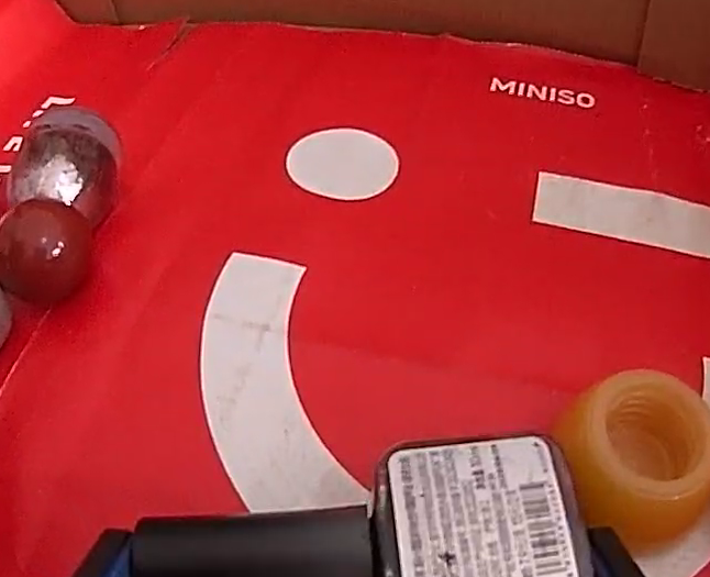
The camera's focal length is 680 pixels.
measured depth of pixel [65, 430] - 139mm
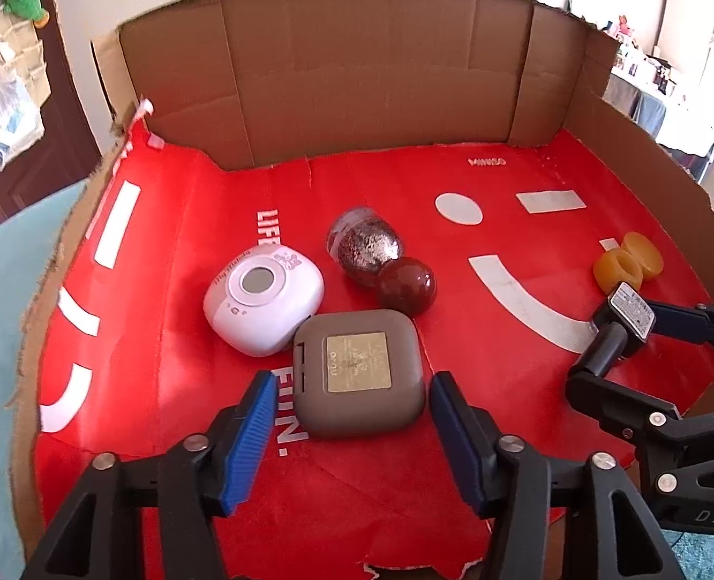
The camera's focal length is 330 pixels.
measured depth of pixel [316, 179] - 215mm
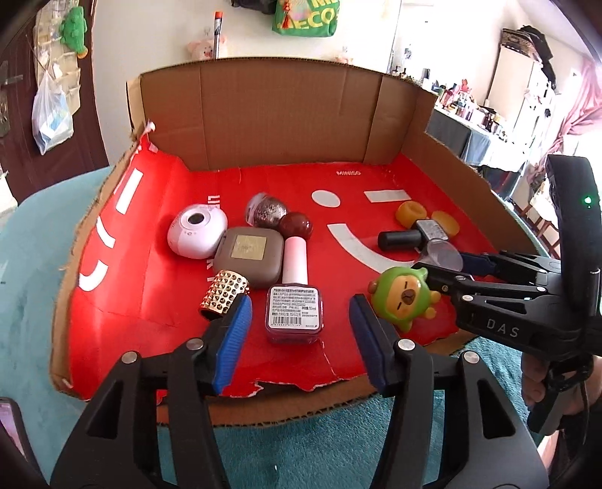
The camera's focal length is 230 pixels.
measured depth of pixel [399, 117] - 271mm
